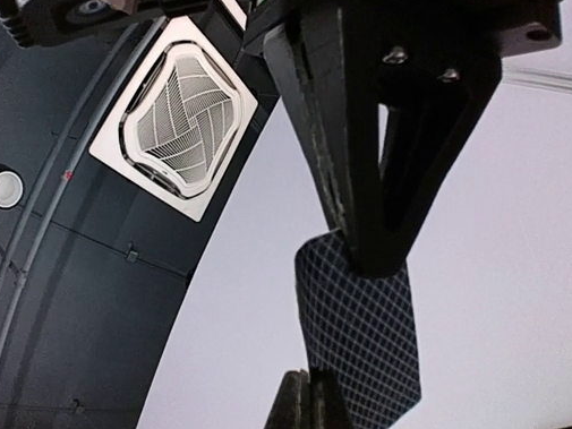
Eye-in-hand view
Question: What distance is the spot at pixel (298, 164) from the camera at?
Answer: 0.846 m.

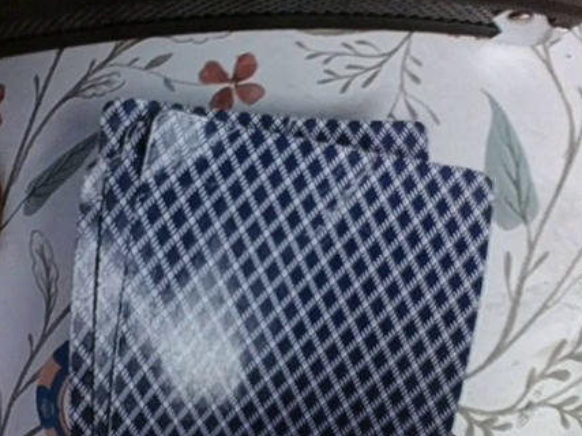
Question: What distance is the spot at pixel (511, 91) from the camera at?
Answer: 0.100 m.

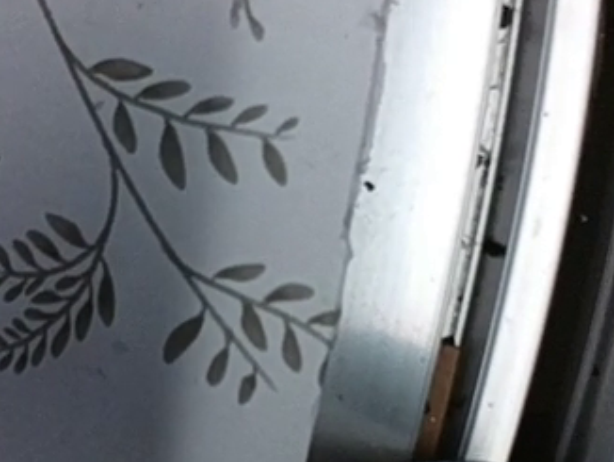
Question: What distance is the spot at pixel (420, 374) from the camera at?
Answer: 0.104 m.

